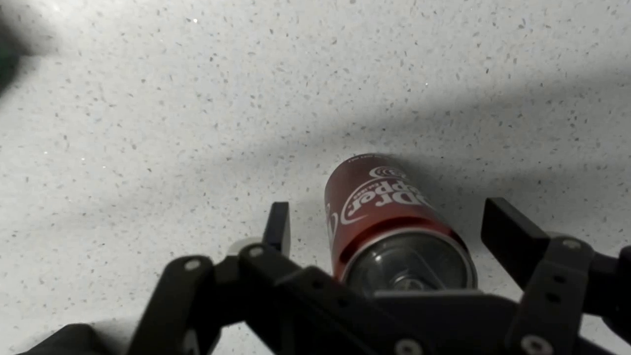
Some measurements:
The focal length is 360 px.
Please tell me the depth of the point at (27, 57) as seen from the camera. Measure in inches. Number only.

8.2

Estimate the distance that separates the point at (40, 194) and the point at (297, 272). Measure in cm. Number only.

22.2

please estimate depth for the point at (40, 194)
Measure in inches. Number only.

9.2

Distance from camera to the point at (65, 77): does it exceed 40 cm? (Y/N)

N.

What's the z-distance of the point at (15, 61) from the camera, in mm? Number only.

207

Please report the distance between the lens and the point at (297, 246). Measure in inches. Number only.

9.8

